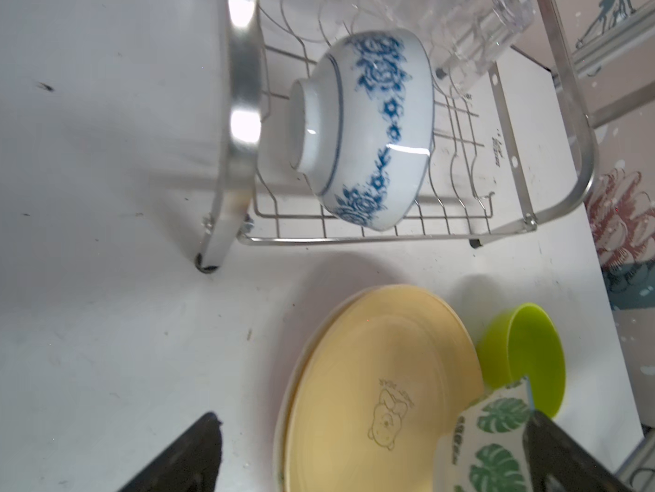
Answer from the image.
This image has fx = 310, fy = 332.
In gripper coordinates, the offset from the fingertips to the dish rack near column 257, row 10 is 40 mm to the left, 108 mm up and 76 mm forward.
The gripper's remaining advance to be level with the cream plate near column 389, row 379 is 133 mm.
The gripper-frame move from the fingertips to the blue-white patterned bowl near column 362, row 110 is 3 mm to the left, 74 mm up and 107 mm forward.
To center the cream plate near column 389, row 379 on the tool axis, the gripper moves 18 mm to the right and 131 mm down.
